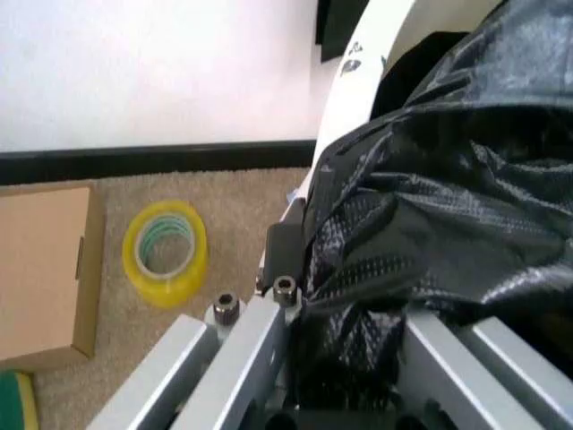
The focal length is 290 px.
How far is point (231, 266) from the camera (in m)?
0.486
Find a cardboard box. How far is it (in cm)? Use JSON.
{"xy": [52, 227], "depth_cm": 40.7}
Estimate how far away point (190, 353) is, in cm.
7.5
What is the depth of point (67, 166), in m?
0.487
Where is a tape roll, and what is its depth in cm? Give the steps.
Position in the image: (170, 217)
Edge pixels: (123, 254), (207, 254)
Span in pixels = 207 − 123 = 84 px
True span ≈ 12.2 cm
Depth = focal length × true span ÷ span in pixels = 290 × 12.2 ÷ 84 = 42.1 cm
